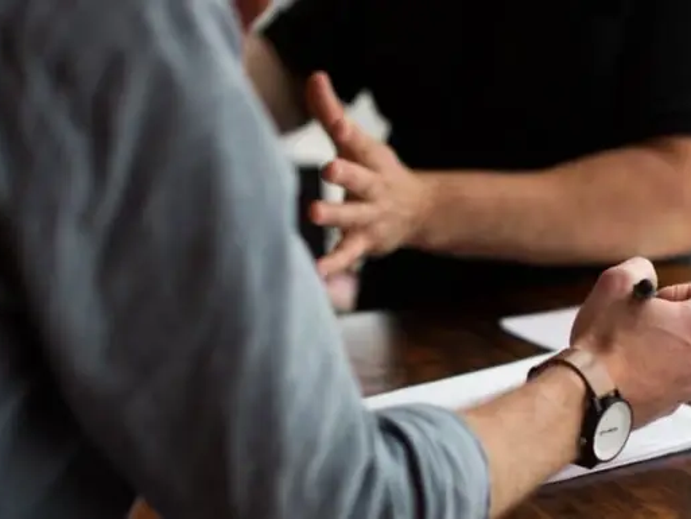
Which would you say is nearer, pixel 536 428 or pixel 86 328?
pixel 86 328

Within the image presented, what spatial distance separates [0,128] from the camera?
53cm

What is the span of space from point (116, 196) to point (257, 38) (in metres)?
1.00

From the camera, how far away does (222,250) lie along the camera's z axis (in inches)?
21.5

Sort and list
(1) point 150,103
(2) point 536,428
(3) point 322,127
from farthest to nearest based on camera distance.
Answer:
(3) point 322,127 → (2) point 536,428 → (1) point 150,103

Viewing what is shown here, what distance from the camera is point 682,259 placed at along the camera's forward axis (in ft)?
4.32

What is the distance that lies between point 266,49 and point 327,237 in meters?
0.37

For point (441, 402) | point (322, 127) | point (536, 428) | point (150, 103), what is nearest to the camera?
point (150, 103)

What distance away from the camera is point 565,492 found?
2.67 feet

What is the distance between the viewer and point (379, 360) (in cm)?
108

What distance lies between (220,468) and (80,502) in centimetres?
8

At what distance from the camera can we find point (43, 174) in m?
0.53

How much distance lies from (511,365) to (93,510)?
0.47 m

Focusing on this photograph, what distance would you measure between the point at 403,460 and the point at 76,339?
17 centimetres

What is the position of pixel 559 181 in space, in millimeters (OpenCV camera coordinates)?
(196, -72, 1283)

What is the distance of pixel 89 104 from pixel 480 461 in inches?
10.2

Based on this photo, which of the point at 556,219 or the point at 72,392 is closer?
the point at 72,392

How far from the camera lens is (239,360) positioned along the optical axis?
0.55m

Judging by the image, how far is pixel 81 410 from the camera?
1.86 feet

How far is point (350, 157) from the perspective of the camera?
3.73 ft

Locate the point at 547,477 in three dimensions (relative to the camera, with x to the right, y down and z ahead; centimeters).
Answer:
(10, 11, 72)

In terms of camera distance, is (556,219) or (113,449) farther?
(556,219)

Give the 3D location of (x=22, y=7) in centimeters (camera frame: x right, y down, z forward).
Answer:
(-12, -9, 53)
